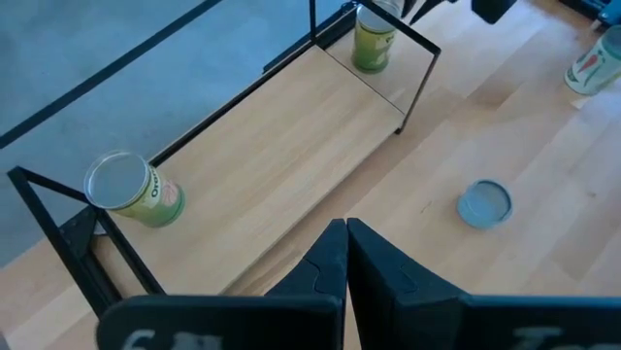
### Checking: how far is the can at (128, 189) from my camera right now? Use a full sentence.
In camera coordinates, the can at (128, 189) has a depth of 33.6 cm.

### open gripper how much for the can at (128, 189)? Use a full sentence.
From the image, the width of the can at (128, 189) is estimated at 6.4 cm.

